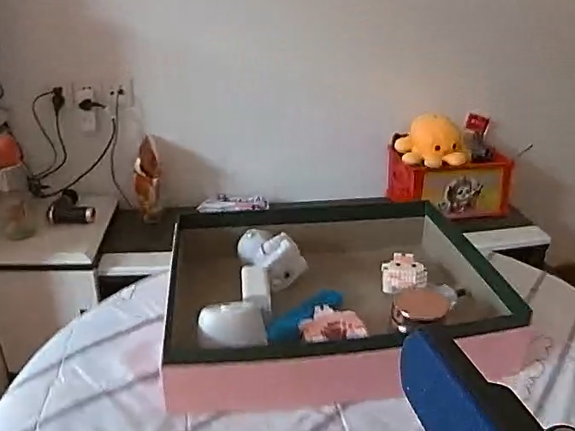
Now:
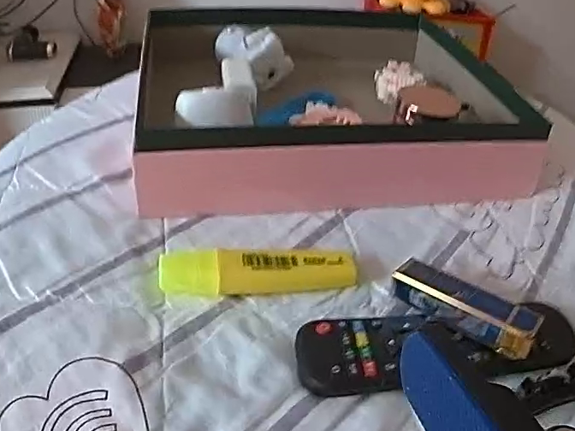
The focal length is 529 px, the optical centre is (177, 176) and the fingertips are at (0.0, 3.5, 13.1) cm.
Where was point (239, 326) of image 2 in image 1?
out of view
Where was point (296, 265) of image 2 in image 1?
out of view
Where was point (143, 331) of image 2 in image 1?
out of view
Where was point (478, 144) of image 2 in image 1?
[463, 343]
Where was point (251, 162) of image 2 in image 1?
[262, 373]
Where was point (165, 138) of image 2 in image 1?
[189, 354]
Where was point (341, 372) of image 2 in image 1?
out of view
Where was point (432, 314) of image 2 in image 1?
out of view
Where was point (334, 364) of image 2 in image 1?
out of view
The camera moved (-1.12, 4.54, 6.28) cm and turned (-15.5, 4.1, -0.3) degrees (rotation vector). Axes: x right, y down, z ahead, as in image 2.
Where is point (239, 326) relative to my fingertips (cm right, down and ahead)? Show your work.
Same point in image 1: out of view, so can't triangulate
Estimated depth ≈ 24.4 cm
Right of the camera ≈ 3.0 cm
Down from the camera ≈ 7.2 cm
From the fingertips = (right, down, depth) − fingertips = (3.0, 7.2, 24.4) − (0.0, 3.5, 13.1) = (3.0, 3.7, 11.3) cm
Would closing now pinch that exact spot? no
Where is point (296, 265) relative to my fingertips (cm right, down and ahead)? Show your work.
Same point in image 1: out of view, so can't triangulate
Estimated depth ≈ 26.1 cm
Right of the camera ≈ 6.0 cm
Down from the camera ≈ 4.5 cm
From the fingertips = (right, down, depth) − fingertips = (6.0, 4.5, 26.1) − (0.0, 3.5, 13.1) = (6.0, 1.0, 13.0) cm
Would closing now pinch that exact spot? no
